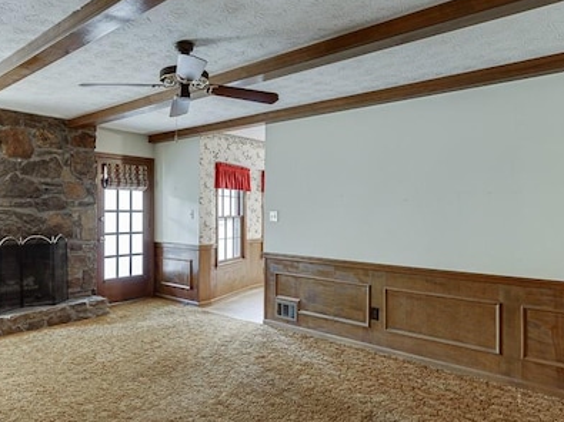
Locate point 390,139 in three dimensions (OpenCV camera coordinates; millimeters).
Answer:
(1058, -711, 4472)

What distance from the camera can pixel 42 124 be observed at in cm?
538

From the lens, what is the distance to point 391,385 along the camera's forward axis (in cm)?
365

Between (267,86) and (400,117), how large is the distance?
4.34 feet

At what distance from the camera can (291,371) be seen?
3.87m

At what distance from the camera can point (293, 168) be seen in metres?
5.20

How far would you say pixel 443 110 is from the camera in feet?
13.6

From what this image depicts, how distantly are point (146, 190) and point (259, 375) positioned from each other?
13.1 feet

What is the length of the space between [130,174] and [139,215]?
674mm

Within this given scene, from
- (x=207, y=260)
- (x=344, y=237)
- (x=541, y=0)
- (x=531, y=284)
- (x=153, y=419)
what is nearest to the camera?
(x=541, y=0)

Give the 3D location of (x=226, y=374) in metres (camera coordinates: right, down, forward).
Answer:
(-0.48, 1.39, 3.75)

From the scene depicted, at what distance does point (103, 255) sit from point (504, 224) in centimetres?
505

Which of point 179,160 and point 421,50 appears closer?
point 421,50

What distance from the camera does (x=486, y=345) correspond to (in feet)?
12.8

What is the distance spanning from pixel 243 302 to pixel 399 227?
300 cm

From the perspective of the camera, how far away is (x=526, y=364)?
3.70 meters

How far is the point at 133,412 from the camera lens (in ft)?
9.81

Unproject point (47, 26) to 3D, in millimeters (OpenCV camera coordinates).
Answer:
(-1505, -1186, 2770)

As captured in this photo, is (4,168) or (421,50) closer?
(421,50)

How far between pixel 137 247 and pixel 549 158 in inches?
213

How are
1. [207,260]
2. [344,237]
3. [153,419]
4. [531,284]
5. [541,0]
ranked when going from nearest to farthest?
[541,0], [153,419], [531,284], [344,237], [207,260]

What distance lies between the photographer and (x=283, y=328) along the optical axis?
517cm

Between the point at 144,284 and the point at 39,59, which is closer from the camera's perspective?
the point at 39,59
